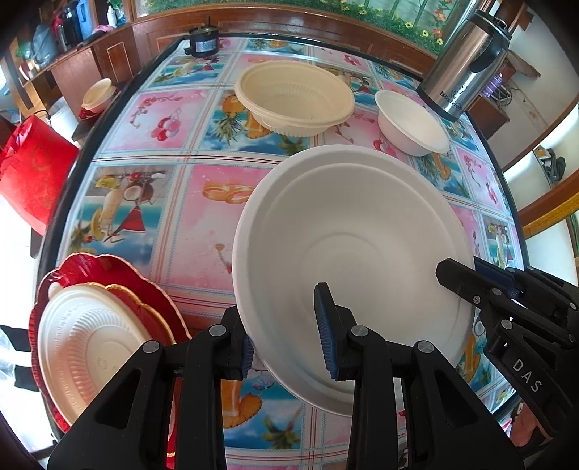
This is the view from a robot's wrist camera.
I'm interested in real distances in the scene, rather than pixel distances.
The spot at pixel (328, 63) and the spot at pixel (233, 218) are 38 centimetres apart.
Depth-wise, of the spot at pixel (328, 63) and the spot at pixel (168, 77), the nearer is the spot at pixel (168, 77).
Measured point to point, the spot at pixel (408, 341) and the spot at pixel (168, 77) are 47 centimetres apart.
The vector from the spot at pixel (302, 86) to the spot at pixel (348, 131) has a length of 10 centimetres.
